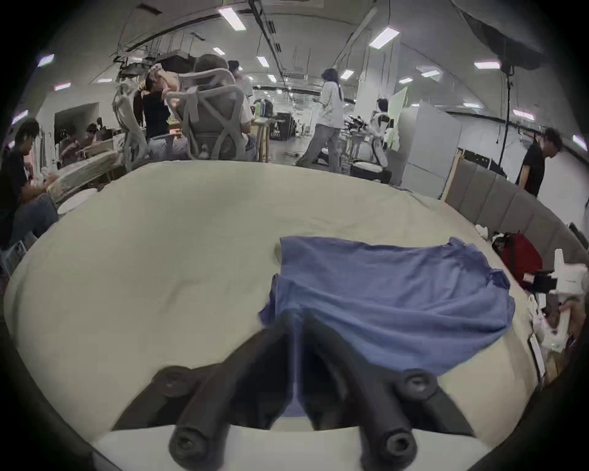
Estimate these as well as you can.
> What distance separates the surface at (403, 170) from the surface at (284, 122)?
About 516cm
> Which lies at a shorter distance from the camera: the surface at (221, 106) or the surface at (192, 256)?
The surface at (192, 256)
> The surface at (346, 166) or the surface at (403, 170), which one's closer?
The surface at (403, 170)
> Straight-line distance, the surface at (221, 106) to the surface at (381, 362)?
About 118cm
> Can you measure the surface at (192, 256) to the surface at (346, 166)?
About 377cm
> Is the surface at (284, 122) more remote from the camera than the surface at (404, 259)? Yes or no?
Yes
